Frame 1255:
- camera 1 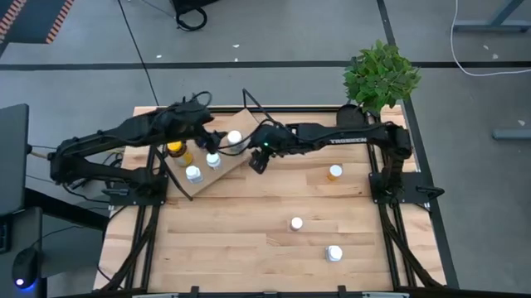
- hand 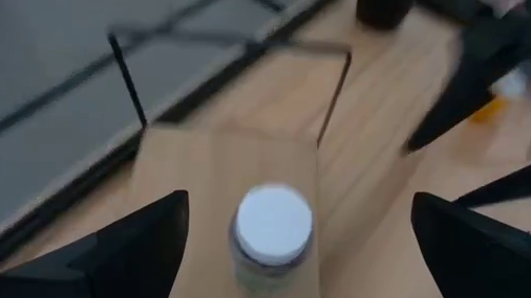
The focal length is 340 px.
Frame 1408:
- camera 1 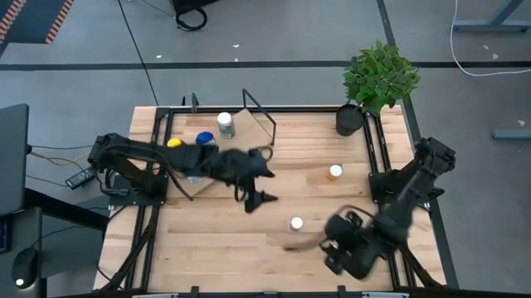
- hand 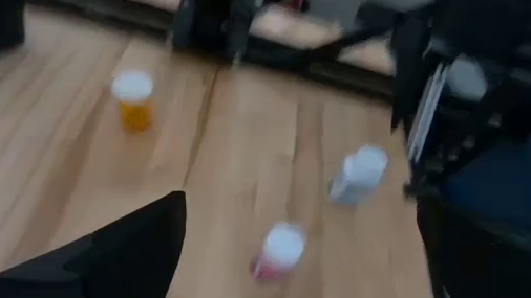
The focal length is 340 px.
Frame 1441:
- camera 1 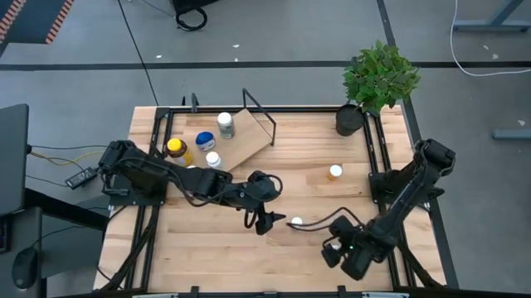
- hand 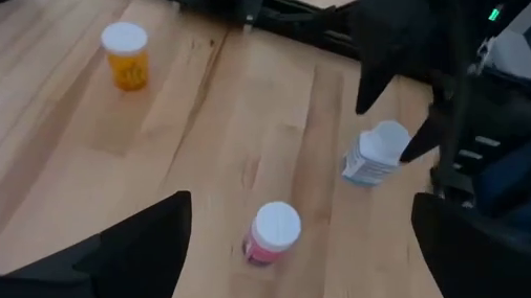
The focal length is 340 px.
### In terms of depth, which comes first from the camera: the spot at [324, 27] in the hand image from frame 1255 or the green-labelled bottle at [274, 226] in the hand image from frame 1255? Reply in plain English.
Between the spot at [324, 27] in the hand image from frame 1255 and the green-labelled bottle at [274, 226] in the hand image from frame 1255, the one more in the foreground is the green-labelled bottle at [274, 226] in the hand image from frame 1255.

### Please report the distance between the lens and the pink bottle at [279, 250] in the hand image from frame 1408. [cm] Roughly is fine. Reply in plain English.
Judging by eye, the pink bottle at [279, 250] in the hand image from frame 1408 is 32 cm from the camera.

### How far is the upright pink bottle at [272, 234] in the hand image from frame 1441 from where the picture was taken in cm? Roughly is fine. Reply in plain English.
The range from the camera to the upright pink bottle at [272, 234] in the hand image from frame 1441 is 27 cm.

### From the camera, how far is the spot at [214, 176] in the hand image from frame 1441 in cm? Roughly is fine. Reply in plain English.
The spot at [214, 176] in the hand image from frame 1441 sits 37 cm from the camera.

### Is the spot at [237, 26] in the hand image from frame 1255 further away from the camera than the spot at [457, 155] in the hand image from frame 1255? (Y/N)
Y.

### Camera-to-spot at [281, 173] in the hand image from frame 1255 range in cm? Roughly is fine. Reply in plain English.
From where the picture was taken, the spot at [281, 173] in the hand image from frame 1255 is about 37 cm away.

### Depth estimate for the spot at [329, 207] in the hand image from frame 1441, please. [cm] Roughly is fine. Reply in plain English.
The z-distance from the camera to the spot at [329, 207] in the hand image from frame 1441 is 38 cm.

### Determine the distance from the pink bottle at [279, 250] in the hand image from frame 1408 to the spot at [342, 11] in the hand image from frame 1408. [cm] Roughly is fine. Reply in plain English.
The actual distance between the pink bottle at [279, 250] in the hand image from frame 1408 and the spot at [342, 11] in the hand image from frame 1408 is close to 243 cm.

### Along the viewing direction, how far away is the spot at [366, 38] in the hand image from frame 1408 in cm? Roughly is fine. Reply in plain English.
The spot at [366, 38] in the hand image from frame 1408 lies at roughly 52 cm from the camera.

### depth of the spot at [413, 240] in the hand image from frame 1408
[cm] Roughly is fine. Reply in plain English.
The spot at [413, 240] in the hand image from frame 1408 sits 46 cm from the camera.

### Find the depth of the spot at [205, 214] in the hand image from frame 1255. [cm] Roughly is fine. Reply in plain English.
Looking through the camera, the spot at [205, 214] in the hand image from frame 1255 is about 34 cm away.

